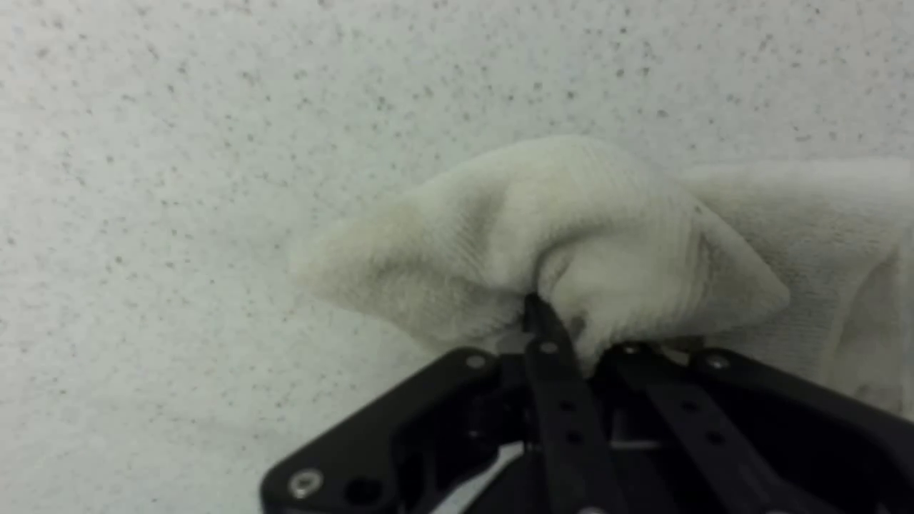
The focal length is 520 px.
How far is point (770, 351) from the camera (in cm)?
16.6
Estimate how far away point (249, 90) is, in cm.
15.3
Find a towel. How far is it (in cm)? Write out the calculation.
Position in the image: (747, 255)
Endpoints: (599, 354), (614, 146)
Span in the image = sqrt((614 - 599)^2 + (354 - 146)^2) = 209 px
Physical span: about 5.8 cm
Depth = focal length * physical span / span in the image = 520 * 5.8 / 209 = 14.4 cm
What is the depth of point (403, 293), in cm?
16.0
